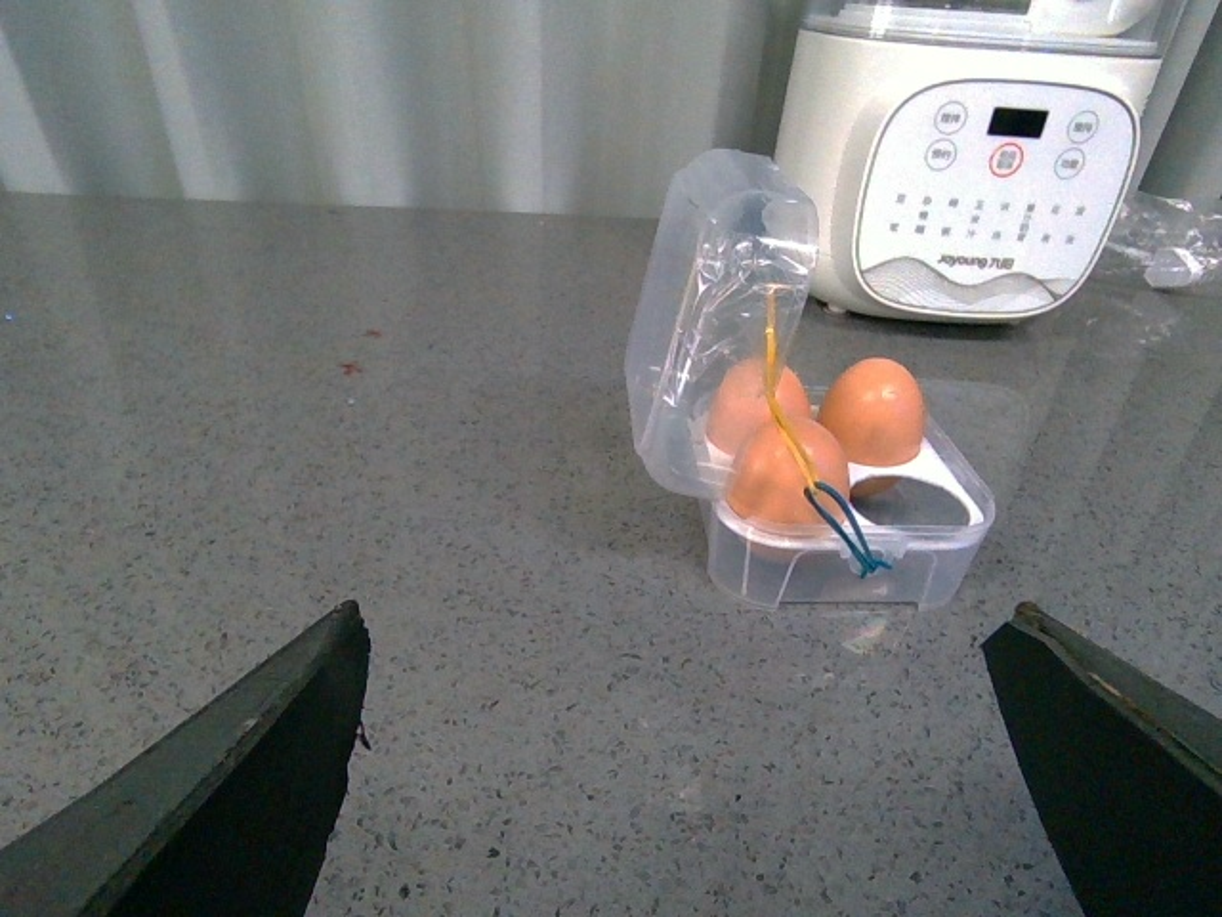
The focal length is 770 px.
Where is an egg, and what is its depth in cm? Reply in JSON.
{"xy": [871, 409], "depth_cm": 28.4}
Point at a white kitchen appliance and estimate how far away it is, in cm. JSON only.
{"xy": [961, 134], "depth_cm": 41.8}
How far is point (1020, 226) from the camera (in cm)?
44.0
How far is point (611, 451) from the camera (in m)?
0.351
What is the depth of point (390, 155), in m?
0.678
